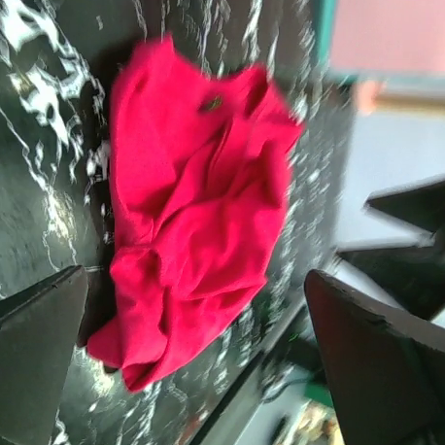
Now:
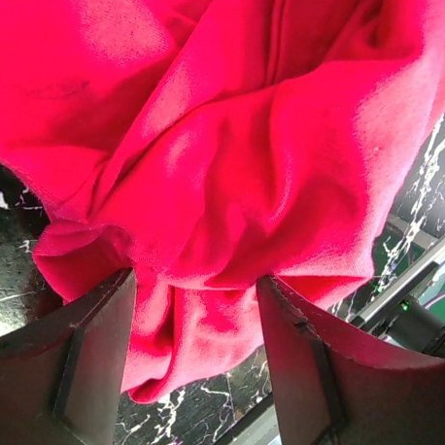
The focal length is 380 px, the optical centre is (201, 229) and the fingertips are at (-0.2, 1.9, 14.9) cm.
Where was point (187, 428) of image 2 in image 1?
[159, 429]
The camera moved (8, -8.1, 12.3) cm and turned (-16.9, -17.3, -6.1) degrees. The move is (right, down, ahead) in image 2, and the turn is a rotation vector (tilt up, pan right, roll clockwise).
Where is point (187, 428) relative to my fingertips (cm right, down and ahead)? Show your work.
In image 1: (159, 429)
Lens distortion: small
Corrected for the turn = (159, 429) rotated by (16.9, 17.3, 6.1) degrees = (260, 303)
Parallax in y = 303 - 428 = -125 px
Pixels from centre = 303 - 229 = 74 px
Depth = (focal length * move down - pixels from centre * move ahead) / parallax = (380 * (-8.1) - 74 * 12.3) / (-125) = (-3078 - 910.2) / (-125) = -3988.2 / (-125) = 31.9 cm
Right of the camera: about -1.2 cm
Down from the camera: about 16.9 cm
From the fingertips = (right, down, depth) - fingertips = (-1.2, 16.9, 31.9) - (-0.2, 1.9, 14.9) = (-1.0, 15.0, 17.0) cm
Between the fingers? no
